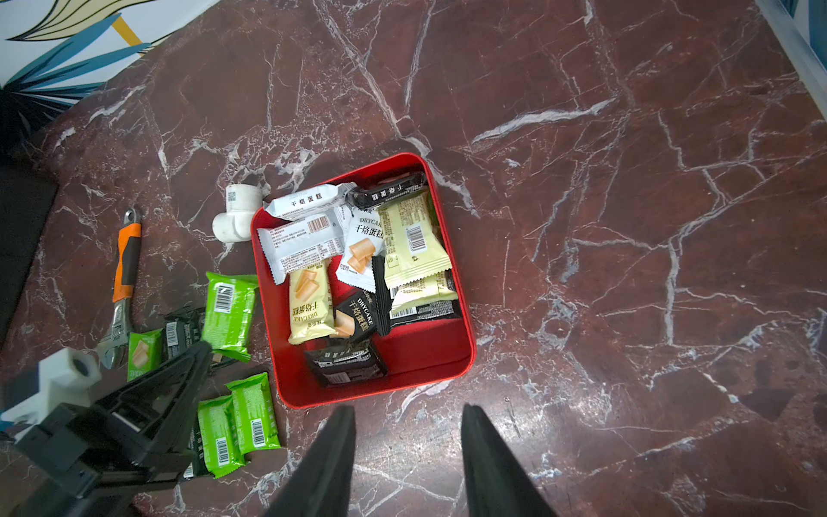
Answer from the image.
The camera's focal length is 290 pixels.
Swiping the green packet seen at (254, 413) toward the gripper: right or left, from the camera's view? Answer in JSON.
Answer: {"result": "right"}
From the camera's view, to sweep the white packet seen at (363, 241) away from the gripper, do you sweep to the right? Answer in JSON.
Answer: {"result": "no"}
Were the photo printed and hung upside down on a wall, which of the white packet seen at (363, 241) or the green packet seen at (254, 413) would be seen nearer the floor? Answer in JSON.
Answer: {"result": "the white packet"}
